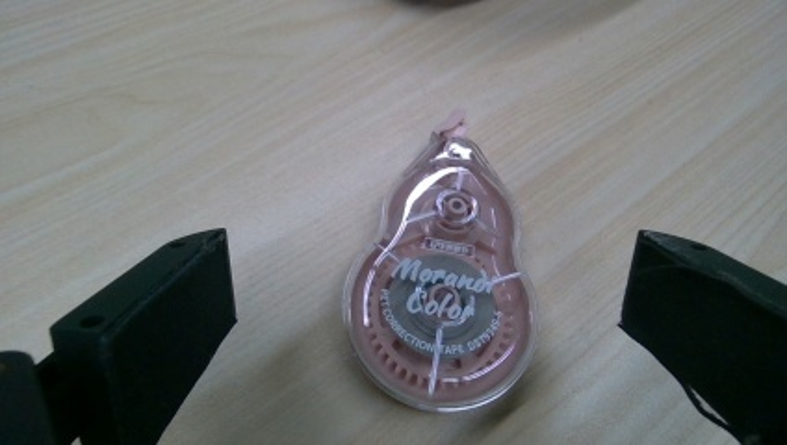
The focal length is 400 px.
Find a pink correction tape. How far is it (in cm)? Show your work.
Pixel: (440, 301)
Edges: (406, 172), (464, 408)
Span in pixels = √((464 - 406)² + (408 - 172)²) = 243 px
Real span ≈ 7.0 cm
Distance from the camera = focal length · real span / span in pixels = 400 · 7.0 / 243 = 11.5 cm
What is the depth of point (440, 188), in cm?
12.0
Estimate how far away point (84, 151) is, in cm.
13.8
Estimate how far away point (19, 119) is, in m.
0.143
